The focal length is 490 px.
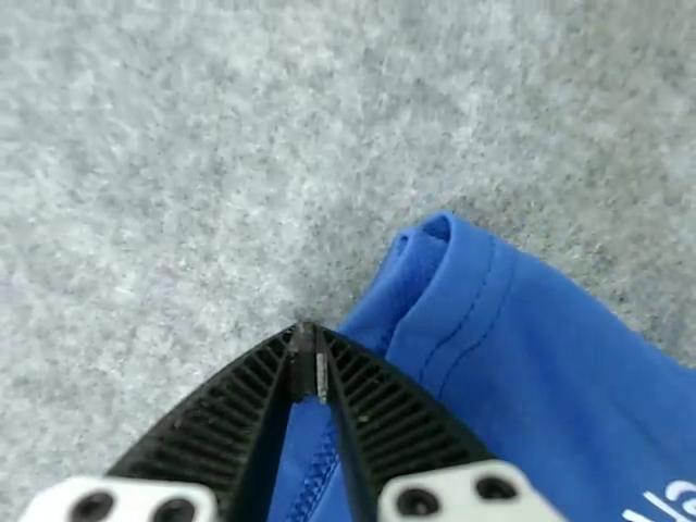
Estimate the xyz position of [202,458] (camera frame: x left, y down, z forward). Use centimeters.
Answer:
(2.2, 3.5, 8.4)

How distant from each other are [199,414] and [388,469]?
3.7cm

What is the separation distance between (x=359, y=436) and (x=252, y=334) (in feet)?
0.24

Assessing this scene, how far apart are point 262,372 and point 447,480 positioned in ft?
0.16

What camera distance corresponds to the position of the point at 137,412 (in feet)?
0.53

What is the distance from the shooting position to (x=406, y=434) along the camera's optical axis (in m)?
0.09

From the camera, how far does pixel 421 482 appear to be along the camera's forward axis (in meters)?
0.07

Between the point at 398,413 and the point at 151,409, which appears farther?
the point at 151,409

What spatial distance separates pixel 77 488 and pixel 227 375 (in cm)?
3.6

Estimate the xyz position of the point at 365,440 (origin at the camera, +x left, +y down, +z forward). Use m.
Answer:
(-0.006, 0.033, 0.088)

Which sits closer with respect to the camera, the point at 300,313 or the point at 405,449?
the point at 405,449

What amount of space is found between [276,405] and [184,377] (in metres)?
0.07

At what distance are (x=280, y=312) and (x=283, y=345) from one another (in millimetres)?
35

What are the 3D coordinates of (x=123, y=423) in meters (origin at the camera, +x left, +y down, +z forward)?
(0.069, 0.055, 0.163)

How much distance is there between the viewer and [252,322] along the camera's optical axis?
0.16m

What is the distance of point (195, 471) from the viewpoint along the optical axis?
0.08 metres

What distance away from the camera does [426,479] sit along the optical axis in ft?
0.25

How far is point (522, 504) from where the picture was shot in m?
0.07

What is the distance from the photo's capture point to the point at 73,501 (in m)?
0.07

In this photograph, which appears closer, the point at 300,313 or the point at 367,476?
the point at 367,476

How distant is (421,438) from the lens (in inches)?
3.49
